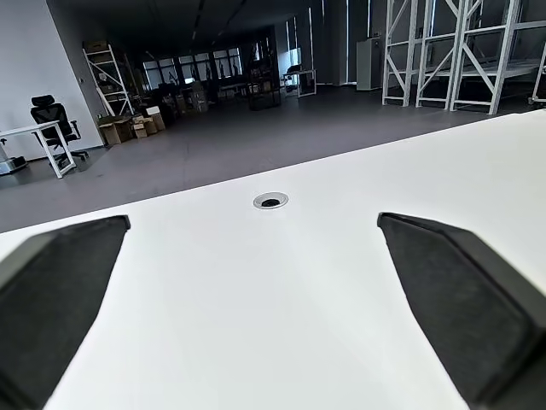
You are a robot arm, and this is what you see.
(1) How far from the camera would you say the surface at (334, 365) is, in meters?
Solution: Roughly 0.198m.
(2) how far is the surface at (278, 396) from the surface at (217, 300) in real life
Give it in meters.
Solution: Somewhere around 0.121m.
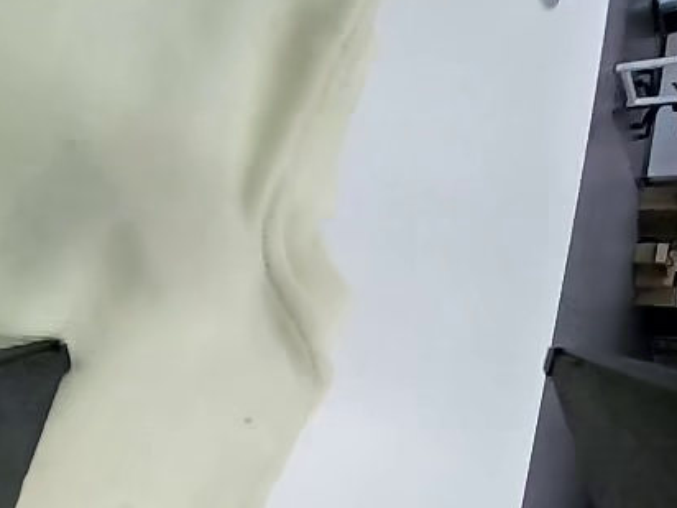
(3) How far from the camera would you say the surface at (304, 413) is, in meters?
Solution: Roughly 0.155m.
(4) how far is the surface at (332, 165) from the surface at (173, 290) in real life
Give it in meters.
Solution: Somewhere around 0.069m.
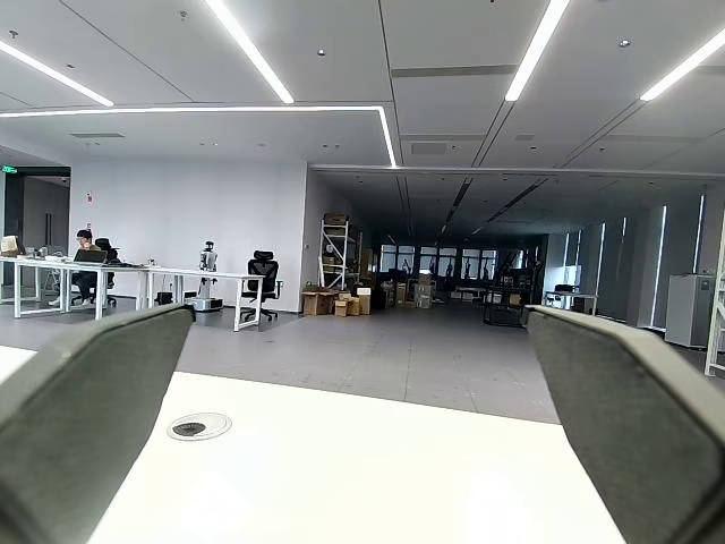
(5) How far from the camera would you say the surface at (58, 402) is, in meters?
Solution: Roughly 0.050m.
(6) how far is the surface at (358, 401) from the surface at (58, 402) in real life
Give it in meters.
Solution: Somewhere around 0.417m.
